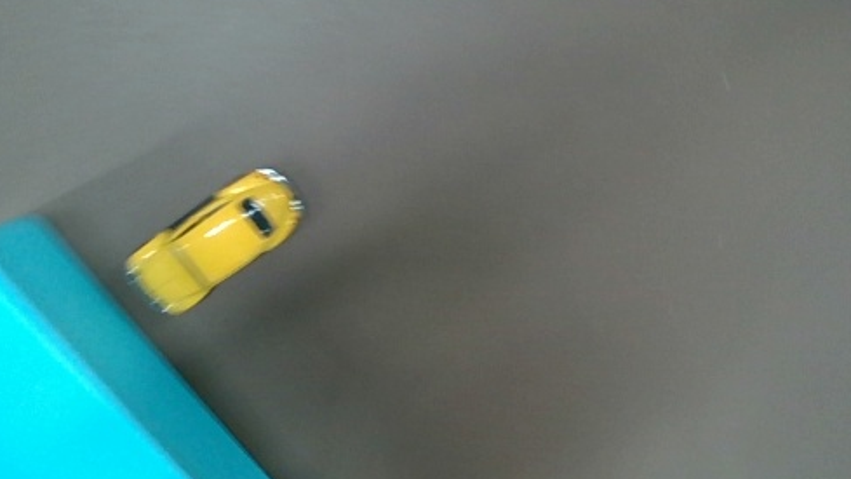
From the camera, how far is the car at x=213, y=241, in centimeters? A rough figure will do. around 36 cm
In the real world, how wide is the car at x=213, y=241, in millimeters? around 40 mm
